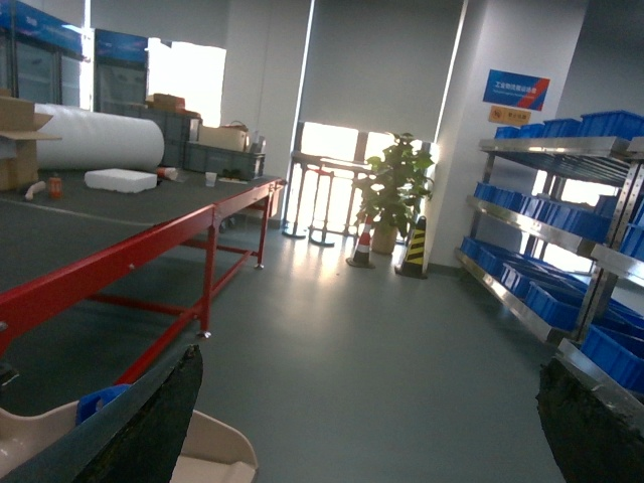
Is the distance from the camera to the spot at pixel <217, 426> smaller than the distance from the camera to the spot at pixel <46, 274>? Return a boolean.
True

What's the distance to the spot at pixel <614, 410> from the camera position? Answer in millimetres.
76mm

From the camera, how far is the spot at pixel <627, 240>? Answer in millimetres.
2057mm

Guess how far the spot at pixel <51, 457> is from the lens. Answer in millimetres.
65mm

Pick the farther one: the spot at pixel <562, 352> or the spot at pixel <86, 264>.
The spot at pixel <562, 352>

